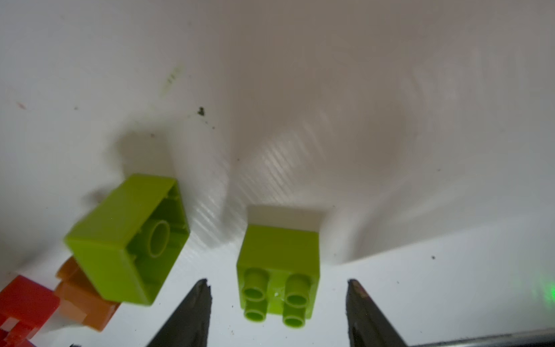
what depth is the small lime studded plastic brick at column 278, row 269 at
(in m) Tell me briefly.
About 0.086m.
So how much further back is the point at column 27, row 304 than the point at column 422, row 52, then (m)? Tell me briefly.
by 0.087m
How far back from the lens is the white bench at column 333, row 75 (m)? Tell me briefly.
I'd estimate 0.066m.
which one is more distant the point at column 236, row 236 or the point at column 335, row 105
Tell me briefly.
The point at column 236, row 236 is more distant.
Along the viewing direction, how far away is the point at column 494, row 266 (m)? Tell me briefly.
That's 0.101m.
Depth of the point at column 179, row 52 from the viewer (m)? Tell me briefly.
The camera is 0.066m from the point at column 179, row 52.
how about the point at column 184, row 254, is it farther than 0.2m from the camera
No
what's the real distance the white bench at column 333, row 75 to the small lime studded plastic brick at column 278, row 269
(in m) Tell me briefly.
The distance is about 0.066m.
